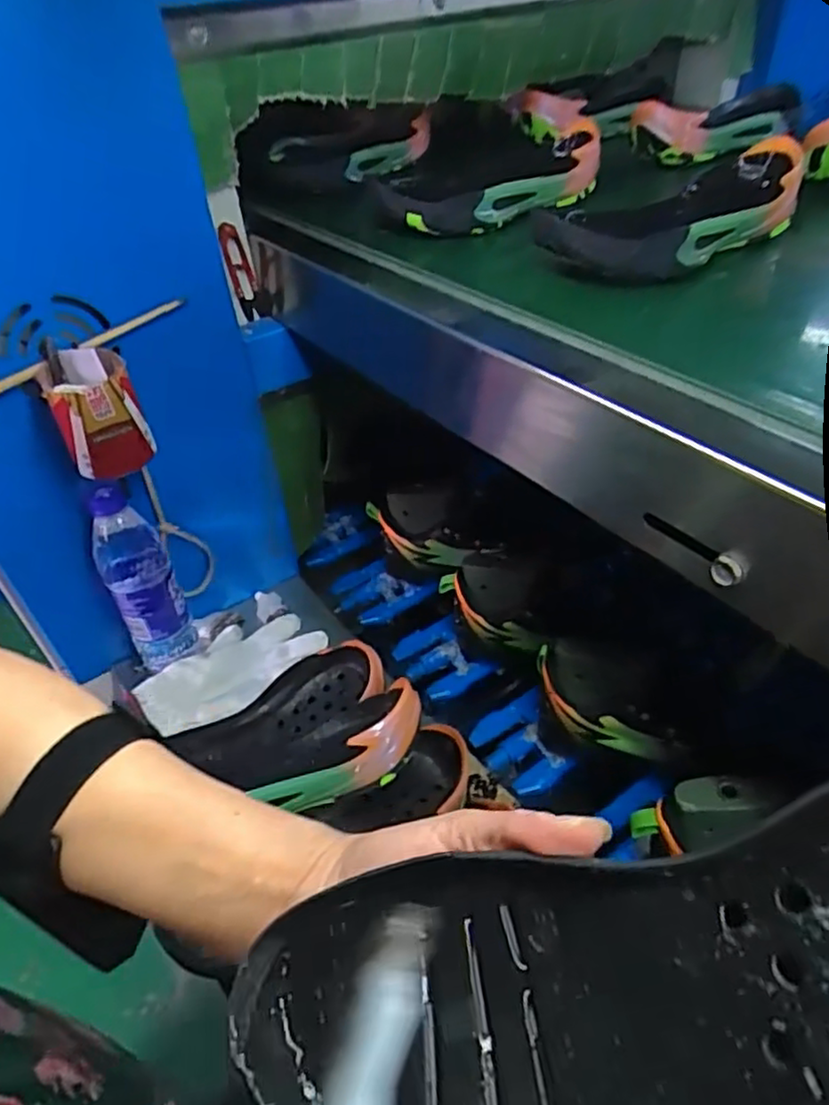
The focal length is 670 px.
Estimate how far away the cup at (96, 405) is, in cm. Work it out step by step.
Opposite edges: (70, 348), (121, 479)
Physical size ≈ 11.8 cm
Size in pixels = √((121 - 70)² + (479 - 348)²) = 141 px
Depth = focal length × physical size / size in pixels = 670 × 11.8 / 141 = 56.1 cm
